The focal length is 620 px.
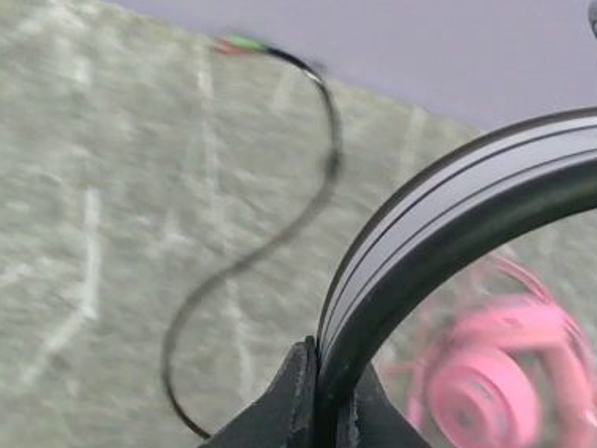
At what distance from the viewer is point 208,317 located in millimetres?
510

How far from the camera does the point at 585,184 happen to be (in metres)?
0.09

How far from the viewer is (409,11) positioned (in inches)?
21.80

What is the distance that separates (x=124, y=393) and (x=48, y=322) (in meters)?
0.07

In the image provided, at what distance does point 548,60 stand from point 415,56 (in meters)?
0.13

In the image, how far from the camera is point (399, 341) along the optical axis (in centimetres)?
58.2

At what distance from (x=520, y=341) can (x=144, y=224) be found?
13.20 inches

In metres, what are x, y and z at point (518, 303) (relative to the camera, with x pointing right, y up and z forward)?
(0.201, -0.072, 0.545)

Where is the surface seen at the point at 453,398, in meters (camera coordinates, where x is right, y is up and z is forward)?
(0.137, -0.153, 0.526)

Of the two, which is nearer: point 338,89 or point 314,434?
point 314,434

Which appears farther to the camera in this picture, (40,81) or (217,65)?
(217,65)

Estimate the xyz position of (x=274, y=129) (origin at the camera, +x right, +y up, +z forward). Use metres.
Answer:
(-0.021, 0.087, 0.594)

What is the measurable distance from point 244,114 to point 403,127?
0.587ft

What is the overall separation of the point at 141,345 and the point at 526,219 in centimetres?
42.6

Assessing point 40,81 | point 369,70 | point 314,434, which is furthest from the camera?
point 369,70

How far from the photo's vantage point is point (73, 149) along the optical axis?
0.51 m

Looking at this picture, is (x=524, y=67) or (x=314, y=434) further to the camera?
(x=524, y=67)

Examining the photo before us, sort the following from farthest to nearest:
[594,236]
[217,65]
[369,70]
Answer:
[594,236], [369,70], [217,65]

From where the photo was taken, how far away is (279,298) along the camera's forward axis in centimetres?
54.3

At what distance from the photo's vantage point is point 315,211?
586 millimetres

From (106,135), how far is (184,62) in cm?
10.3

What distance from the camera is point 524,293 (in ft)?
2.21

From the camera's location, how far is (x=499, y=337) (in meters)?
0.53
